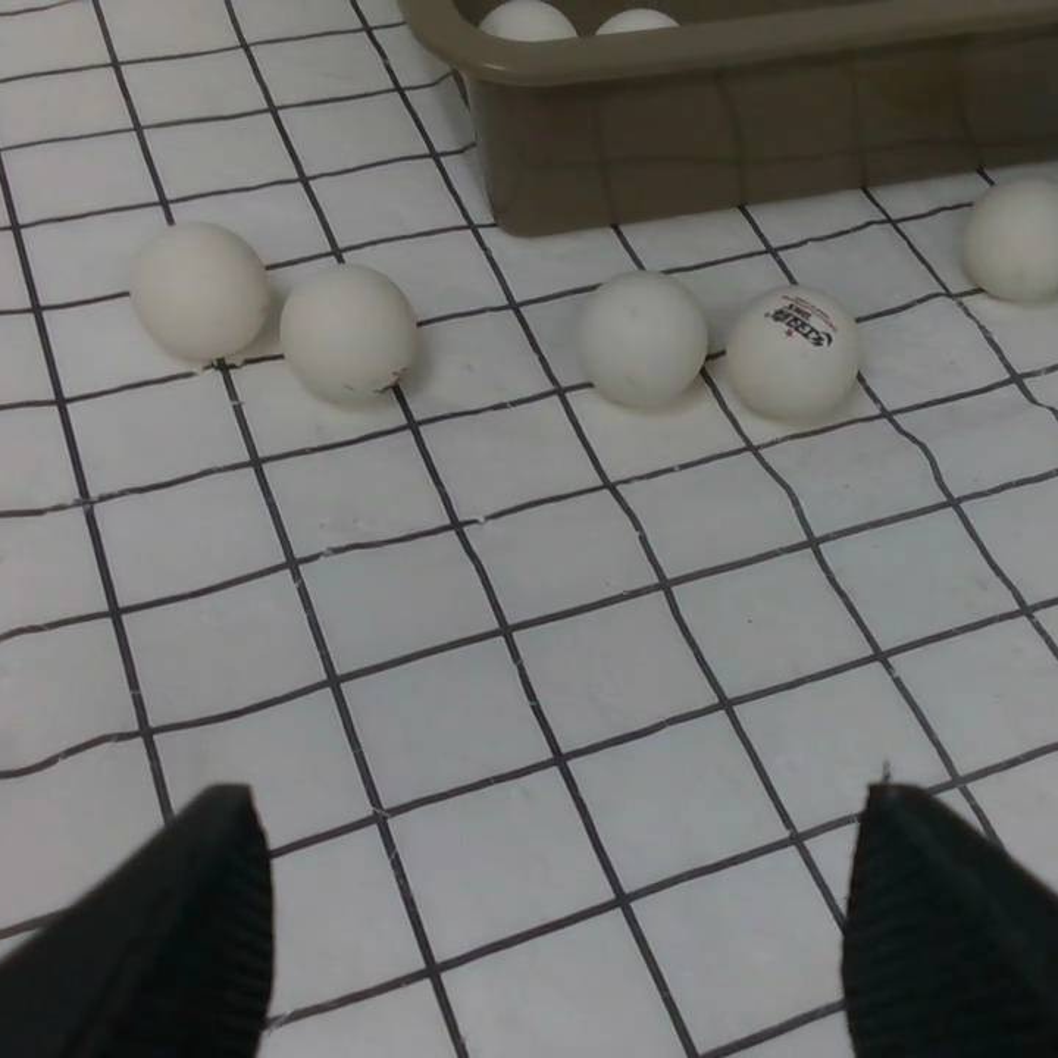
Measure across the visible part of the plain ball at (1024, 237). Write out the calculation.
True size ≈ 4.0 cm
Edges: (1024, 180), (1024, 301)
Size in pixels = 301 - 180 = 121 px
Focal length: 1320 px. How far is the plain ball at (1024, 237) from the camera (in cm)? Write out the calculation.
Depth = focal length × true size / size in pixels = 1320 × 4.0 / 121 = 43.6 cm
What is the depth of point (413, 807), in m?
0.332
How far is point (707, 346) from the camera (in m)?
0.438
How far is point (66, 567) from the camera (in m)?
0.364
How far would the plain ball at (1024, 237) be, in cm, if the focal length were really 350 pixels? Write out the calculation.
Depth = focal length × true size / size in pixels = 350 × 4.0 / 121 = 11.6 cm
